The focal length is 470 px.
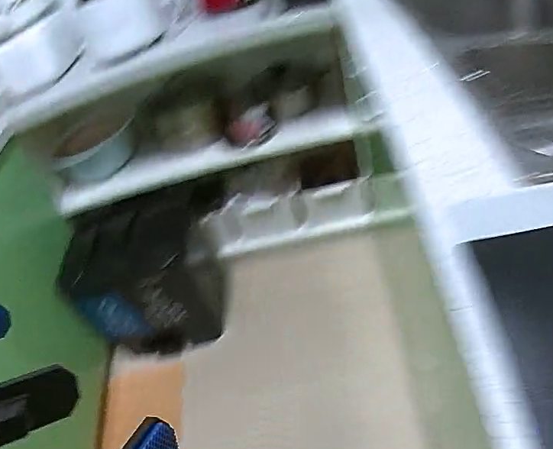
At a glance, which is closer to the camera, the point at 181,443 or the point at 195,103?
the point at 181,443

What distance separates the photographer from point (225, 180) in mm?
1520

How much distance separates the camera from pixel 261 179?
58.44 inches

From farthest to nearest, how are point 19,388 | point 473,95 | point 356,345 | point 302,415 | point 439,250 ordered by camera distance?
point 356,345, point 302,415, point 473,95, point 439,250, point 19,388

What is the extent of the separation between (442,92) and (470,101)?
0.039 m

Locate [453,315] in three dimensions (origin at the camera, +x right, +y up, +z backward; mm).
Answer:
(119, -61, -299)

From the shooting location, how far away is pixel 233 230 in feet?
4.848

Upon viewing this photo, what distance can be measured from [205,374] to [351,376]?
1.415 ft

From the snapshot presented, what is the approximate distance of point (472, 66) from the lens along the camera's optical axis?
1.842ft

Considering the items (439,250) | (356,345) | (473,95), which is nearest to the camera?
(439,250)

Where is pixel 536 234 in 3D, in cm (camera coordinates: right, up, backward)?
(19.8, -0.4, -32.2)

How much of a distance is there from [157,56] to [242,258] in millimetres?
769

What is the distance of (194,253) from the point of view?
4.147ft

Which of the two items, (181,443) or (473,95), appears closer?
(473,95)

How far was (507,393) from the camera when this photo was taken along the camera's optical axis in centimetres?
24.2

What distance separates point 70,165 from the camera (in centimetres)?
133.9

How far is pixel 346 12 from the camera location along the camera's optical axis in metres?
0.798

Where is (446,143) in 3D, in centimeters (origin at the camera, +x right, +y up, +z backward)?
(16.2, 8.2, -43.3)

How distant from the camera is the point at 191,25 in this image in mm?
1189

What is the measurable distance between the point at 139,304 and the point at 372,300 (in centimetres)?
66.6

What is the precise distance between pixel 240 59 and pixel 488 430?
1.325 meters

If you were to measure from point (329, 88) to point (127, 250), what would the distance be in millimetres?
752

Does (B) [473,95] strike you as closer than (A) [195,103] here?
Yes
